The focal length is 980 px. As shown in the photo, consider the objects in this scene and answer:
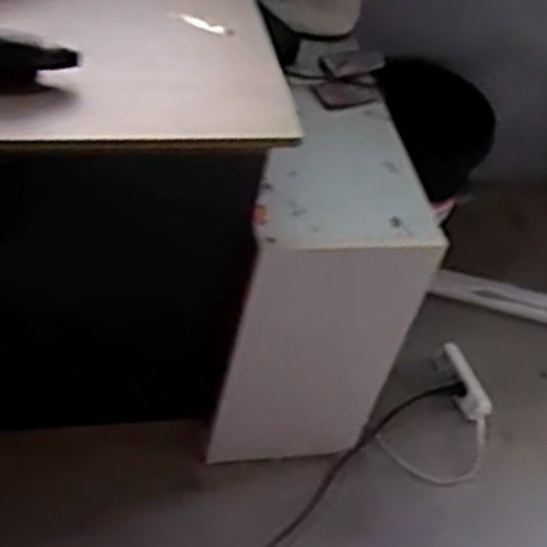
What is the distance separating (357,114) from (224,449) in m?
0.654

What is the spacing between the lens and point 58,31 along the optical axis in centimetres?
148.3

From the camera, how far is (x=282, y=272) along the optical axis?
150.1 centimetres

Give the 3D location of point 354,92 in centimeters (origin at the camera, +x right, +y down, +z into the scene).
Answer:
(13.7, -30.5, 167.7)

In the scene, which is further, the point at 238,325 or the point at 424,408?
the point at 424,408

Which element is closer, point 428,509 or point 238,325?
point 238,325

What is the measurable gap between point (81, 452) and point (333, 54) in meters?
0.840

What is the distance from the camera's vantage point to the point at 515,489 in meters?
1.855

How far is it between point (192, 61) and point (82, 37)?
0.179 meters

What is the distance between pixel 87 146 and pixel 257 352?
1.713 ft

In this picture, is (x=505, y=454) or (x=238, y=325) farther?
(x=505, y=454)

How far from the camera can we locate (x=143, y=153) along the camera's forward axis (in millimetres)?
1309

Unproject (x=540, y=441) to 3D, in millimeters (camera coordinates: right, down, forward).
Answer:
(548, 346, 2064)

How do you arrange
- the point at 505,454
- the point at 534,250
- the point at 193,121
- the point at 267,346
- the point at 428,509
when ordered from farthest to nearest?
the point at 534,250 → the point at 505,454 → the point at 428,509 → the point at 267,346 → the point at 193,121

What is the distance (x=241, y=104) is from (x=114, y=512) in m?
0.785

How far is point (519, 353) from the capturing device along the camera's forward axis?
6.956 feet

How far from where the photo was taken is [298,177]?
152.9cm

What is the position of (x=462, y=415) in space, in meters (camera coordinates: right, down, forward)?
(0.369, 0.280, 1.954)

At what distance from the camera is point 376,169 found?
157.8 cm

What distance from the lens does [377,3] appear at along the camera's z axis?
1.926 meters

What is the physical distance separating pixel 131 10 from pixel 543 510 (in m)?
1.147

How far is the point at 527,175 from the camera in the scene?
2330 mm

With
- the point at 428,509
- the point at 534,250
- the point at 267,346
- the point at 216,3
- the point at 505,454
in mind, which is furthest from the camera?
the point at 534,250
